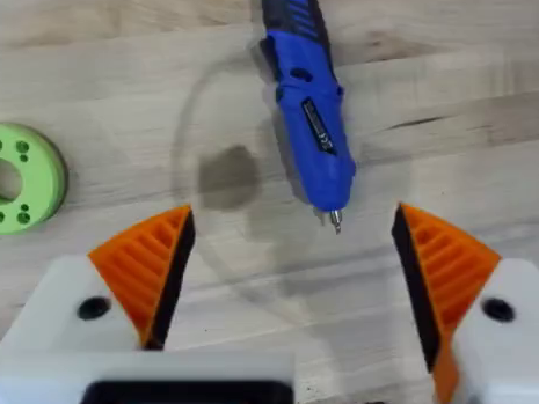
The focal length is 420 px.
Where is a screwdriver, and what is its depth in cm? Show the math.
Location: (295, 45)
Edges: (284, 118), (341, 102)
Span in the image = sqrt((341 - 284)^2 + (118 - 102)^2) = 59 px
Physical span ≈ 4.7 cm
Depth = focal length * physical span / span in the image = 420 * 4.7 / 59 = 33.5 cm
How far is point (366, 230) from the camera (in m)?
0.395
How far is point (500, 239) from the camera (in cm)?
41.3
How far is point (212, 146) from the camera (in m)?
0.364
